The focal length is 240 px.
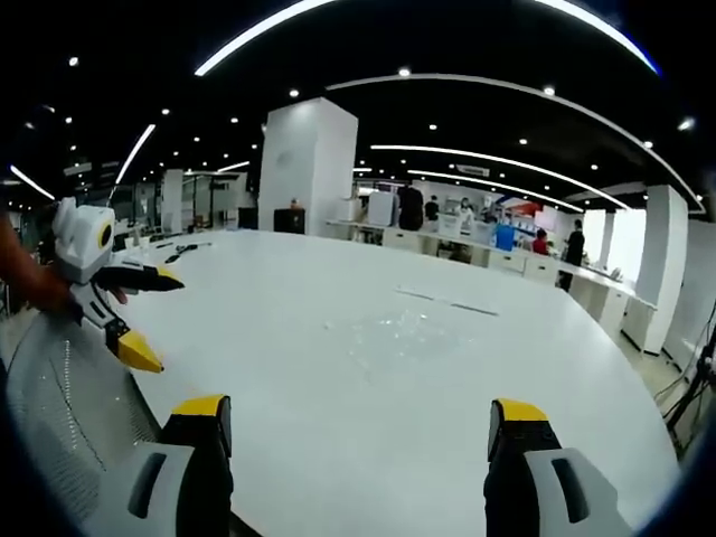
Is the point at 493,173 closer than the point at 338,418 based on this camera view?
No

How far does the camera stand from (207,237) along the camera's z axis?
4.117ft

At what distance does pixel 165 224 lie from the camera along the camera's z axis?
3.775 meters

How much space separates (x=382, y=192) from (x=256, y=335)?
7.948 feet

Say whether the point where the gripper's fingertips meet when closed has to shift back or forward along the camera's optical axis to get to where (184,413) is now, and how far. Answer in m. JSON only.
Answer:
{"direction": "back", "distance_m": 0.060}

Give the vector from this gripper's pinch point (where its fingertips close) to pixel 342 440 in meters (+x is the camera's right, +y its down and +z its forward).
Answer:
(-0.027, 0.095, 0.070)

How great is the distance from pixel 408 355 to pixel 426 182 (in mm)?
6033

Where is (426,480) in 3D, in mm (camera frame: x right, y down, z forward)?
(61, 174, 153)

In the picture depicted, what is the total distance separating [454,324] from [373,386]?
0.858 ft

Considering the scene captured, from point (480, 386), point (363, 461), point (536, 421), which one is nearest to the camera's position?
point (536, 421)

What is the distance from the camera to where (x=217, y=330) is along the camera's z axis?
1.152 feet

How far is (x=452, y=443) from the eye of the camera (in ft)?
0.633

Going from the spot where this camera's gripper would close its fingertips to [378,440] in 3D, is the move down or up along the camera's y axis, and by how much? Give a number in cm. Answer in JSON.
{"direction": "down", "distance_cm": 9.7}

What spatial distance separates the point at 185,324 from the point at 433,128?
15.152 feet

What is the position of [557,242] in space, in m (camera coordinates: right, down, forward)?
(4.821, -1.102, 4.148)

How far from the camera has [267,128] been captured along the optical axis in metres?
2.584

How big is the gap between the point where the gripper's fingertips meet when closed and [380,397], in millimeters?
154

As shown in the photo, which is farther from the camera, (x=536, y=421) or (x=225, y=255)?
(x=225, y=255)

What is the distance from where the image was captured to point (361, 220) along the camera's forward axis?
8.979ft

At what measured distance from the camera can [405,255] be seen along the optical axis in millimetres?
1118

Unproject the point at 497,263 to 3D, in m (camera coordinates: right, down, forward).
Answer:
(1.418, -0.247, 2.120)

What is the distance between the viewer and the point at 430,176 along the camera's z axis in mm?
5344

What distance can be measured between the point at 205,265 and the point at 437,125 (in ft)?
14.197

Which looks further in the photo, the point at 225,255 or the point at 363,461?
the point at 225,255

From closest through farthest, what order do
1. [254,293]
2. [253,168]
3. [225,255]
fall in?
[254,293] < [225,255] < [253,168]

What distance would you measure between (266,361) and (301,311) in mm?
170

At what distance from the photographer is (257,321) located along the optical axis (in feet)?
1.312
